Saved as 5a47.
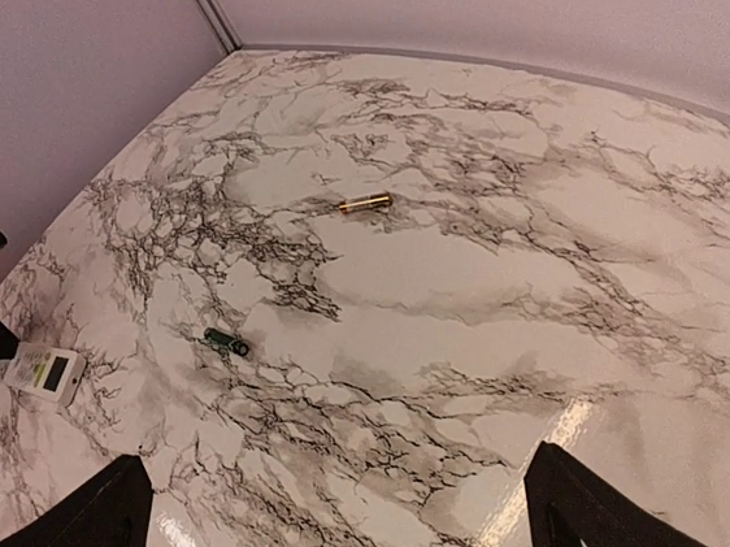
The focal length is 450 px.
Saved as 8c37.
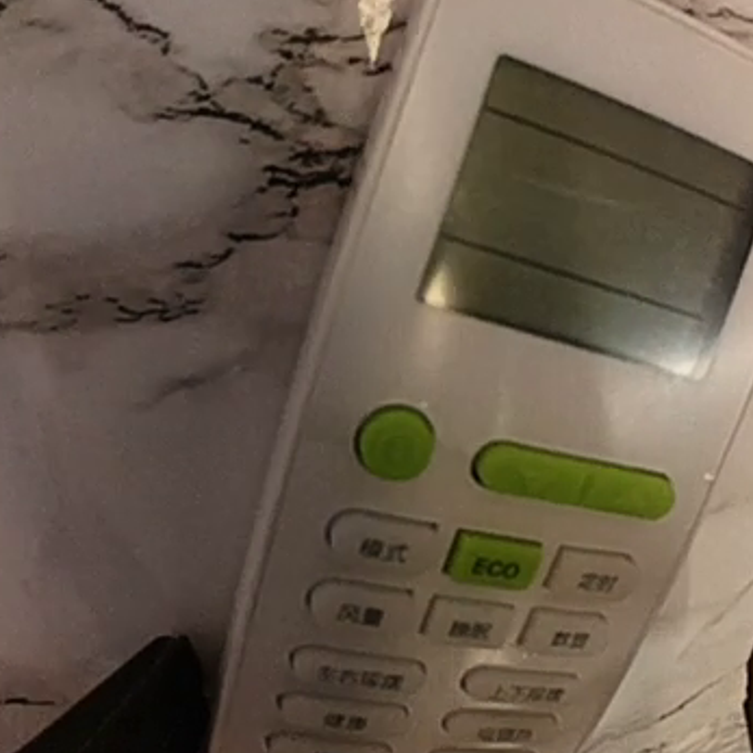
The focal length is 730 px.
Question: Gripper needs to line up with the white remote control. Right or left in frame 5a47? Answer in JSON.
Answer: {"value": "left"}

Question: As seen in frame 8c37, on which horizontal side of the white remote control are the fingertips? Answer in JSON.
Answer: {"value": "left"}

